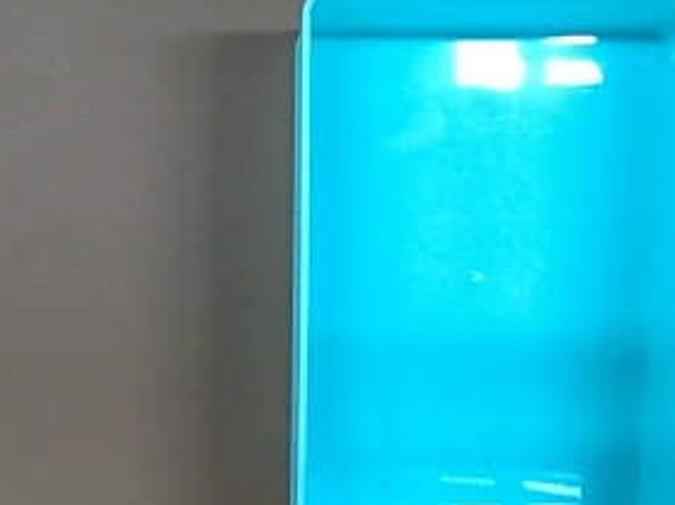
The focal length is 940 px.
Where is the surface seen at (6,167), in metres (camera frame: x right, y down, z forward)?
(-0.199, -0.051, 0.541)

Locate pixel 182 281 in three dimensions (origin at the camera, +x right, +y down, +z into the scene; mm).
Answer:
(-96, 18, 567)

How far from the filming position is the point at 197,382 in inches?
22.62

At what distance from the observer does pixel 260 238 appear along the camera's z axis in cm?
57.3

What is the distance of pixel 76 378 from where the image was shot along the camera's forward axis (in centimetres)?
56.1

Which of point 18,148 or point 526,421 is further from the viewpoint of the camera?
point 526,421

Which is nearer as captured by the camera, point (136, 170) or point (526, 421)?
point (136, 170)

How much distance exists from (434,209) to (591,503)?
0.708 ft

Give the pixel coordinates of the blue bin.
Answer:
(310, 295)

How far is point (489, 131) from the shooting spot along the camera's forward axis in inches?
23.24

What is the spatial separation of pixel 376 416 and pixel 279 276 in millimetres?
108

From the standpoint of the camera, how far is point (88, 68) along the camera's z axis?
1.785 feet

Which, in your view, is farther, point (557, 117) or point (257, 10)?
point (557, 117)

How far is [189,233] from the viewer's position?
565mm

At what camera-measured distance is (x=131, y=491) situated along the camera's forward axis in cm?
57.4

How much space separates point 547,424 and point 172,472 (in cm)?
23.7

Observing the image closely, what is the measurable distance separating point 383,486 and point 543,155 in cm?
22.7

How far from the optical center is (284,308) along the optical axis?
58.0 cm
